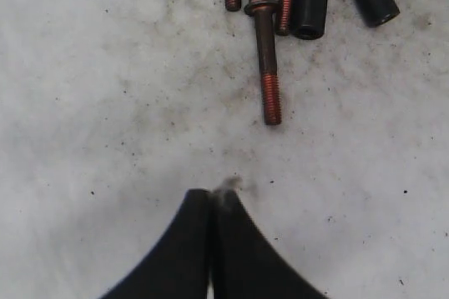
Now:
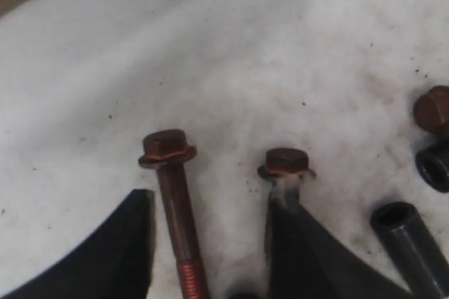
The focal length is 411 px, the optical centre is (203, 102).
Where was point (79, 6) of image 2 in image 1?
out of view
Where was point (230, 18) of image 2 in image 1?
out of view
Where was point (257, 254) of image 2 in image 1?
out of view
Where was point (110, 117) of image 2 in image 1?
out of view
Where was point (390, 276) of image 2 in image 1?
[357, 21]
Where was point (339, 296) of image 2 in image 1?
on the gripper
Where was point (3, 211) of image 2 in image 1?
out of view
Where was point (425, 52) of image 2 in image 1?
out of view
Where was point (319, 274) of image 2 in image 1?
on the gripper
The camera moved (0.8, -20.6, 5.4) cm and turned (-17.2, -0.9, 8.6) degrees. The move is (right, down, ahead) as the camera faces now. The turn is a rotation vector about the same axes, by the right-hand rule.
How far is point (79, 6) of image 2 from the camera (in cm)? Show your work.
In image 1: out of view, so can't triangulate
Depth ≈ 14.6 cm
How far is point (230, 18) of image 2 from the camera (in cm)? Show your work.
In image 1: out of view, so can't triangulate
Depth ≈ 15.4 cm
